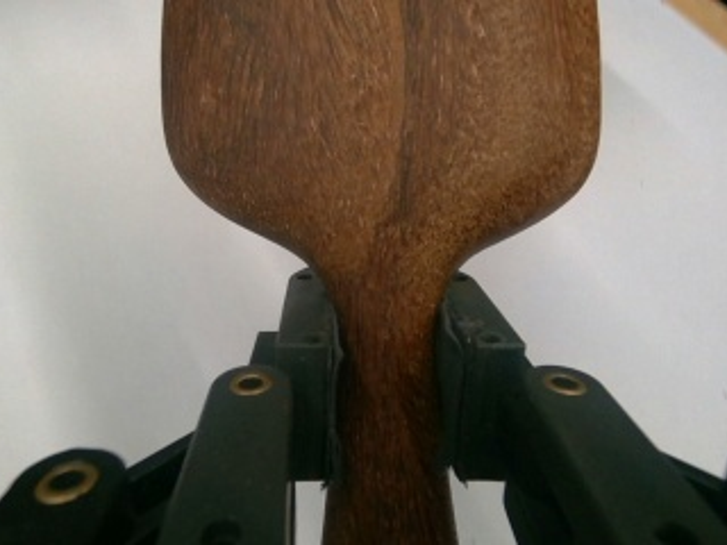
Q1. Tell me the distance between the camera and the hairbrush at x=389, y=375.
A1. 3.3 inches

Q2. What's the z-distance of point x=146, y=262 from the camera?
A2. 7.9 inches

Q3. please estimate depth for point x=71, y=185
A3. 8.4 inches

